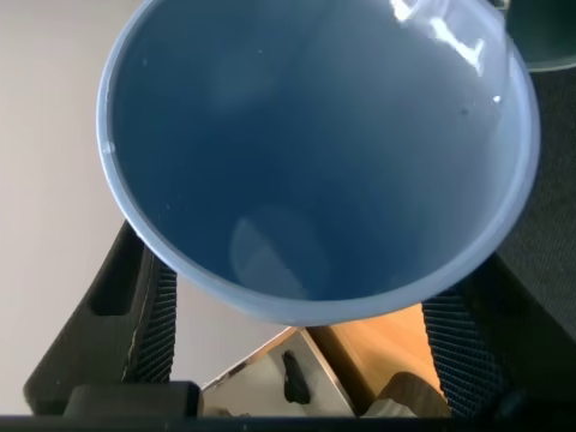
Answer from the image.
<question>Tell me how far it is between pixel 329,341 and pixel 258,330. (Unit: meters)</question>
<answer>1.971 meters.</answer>
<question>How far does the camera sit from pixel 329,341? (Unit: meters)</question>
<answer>2.144 meters.</answer>
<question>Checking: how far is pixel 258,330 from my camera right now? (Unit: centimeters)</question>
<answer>28.2 centimeters.</answer>
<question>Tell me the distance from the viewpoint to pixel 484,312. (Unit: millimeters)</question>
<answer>84 millimeters.</answer>
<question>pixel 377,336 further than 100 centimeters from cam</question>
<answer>Yes.</answer>
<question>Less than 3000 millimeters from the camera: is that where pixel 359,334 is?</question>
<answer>Yes.</answer>
